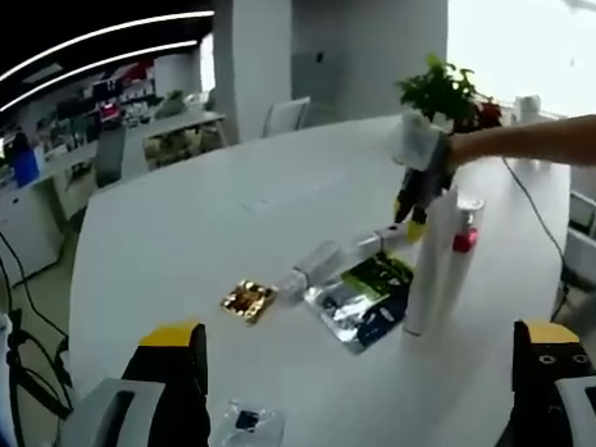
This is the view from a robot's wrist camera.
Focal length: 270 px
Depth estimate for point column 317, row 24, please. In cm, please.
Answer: 267.5 cm
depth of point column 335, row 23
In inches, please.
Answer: 97.8 in
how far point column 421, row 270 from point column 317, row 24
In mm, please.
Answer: 3481 mm
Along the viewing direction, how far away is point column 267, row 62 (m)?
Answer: 2.458 m
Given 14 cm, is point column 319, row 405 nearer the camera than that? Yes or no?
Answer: No
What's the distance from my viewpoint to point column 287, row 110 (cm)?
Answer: 129.2 cm
